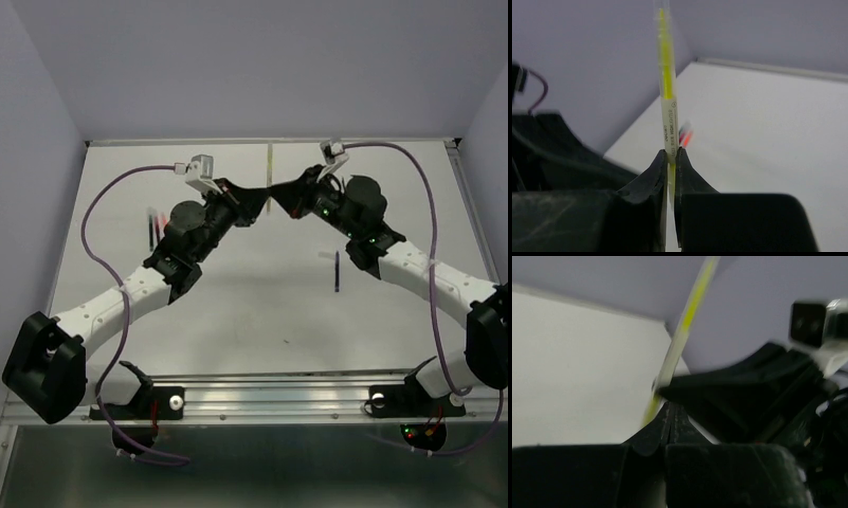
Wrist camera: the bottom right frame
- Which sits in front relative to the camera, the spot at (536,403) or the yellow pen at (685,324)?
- The yellow pen at (685,324).
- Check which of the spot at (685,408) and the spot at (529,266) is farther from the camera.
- The spot at (529,266).
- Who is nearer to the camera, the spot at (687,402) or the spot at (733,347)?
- The spot at (687,402).
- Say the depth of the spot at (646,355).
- 64.6cm.
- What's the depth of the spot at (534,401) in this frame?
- 34.9cm.
